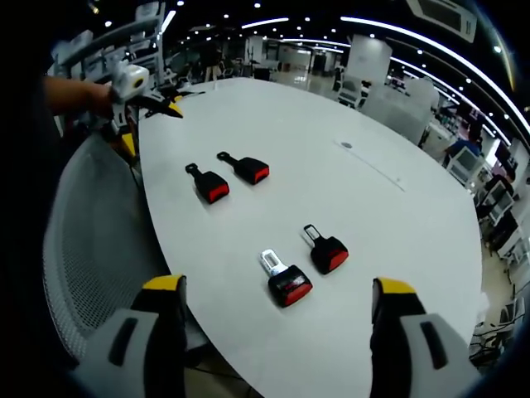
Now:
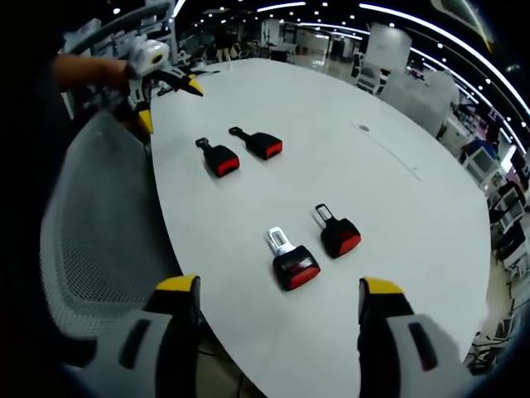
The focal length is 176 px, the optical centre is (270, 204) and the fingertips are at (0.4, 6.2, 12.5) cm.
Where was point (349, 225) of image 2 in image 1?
[336, 243]
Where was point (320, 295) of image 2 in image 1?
[315, 309]
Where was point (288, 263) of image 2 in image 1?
[282, 282]
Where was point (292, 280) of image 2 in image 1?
[287, 297]
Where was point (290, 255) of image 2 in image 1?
[283, 275]
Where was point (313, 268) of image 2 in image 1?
[306, 285]
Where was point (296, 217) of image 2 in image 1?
[285, 239]
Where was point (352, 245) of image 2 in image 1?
[340, 260]
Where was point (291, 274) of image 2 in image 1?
[286, 291]
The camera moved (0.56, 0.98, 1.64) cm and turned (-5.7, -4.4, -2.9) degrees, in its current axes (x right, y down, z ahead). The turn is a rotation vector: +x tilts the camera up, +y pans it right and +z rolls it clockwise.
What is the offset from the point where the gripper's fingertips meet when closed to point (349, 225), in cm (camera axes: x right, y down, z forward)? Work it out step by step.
In image 1: (336, 243)
Lens distortion: small
Without the rotation = (336, 243) rotated by (5.7, 4.4, 2.9) degrees = (349, 230)
Parallax in y = 230 - 225 = 5 px, too small to triangulate
Depth ≈ 23.7 cm
Right of the camera ≈ 11.5 cm
Down from the camera ≈ 3.2 cm
Offset = (right, down, depth) - fingertips = (11.5, 3.2, 23.7) - (0.4, 6.2, 12.5) = (11.1, -3.0, 11.2) cm
Would closing now pinch that exact spot? no
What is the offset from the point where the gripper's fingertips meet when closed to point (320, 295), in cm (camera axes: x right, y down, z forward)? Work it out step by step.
In image 1: (315, 309)
Lens distortion: too large to triangulate
Depth ≈ 20.3 cm
Right of the camera ≈ 6.7 cm
Down from the camera ≈ 12.1 cm
Offset = (right, down, depth) - fingertips = (6.7, 12.1, 20.3) - (0.4, 6.2, 12.5) = (6.3, 5.9, 7.8) cm
Would closing now pinch that exact spot? no
